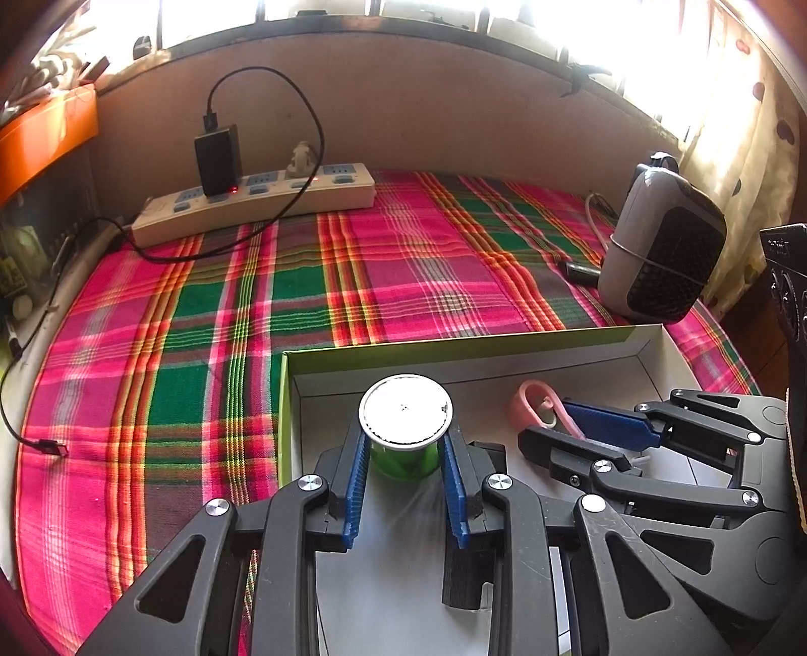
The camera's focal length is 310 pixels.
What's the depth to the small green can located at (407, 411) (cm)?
10.9 centimeters
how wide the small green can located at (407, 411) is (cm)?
3.0 centimeters
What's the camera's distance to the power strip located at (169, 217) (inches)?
8.5 inches
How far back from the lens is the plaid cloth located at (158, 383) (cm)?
13.6 centimeters
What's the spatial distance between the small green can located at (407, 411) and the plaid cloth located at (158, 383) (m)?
0.144 meters
